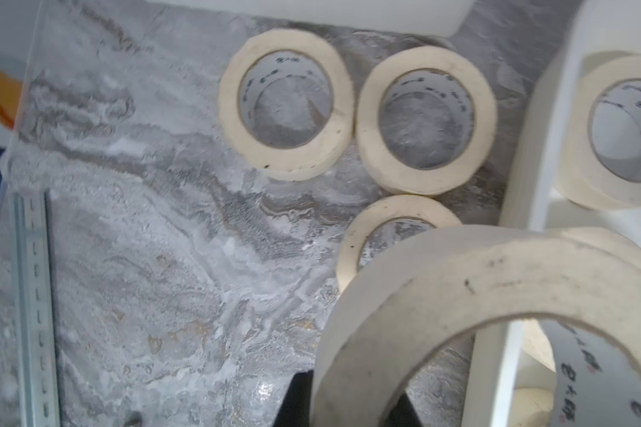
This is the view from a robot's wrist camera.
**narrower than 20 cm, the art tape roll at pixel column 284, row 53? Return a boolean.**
true

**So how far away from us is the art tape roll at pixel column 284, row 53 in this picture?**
9.8 in

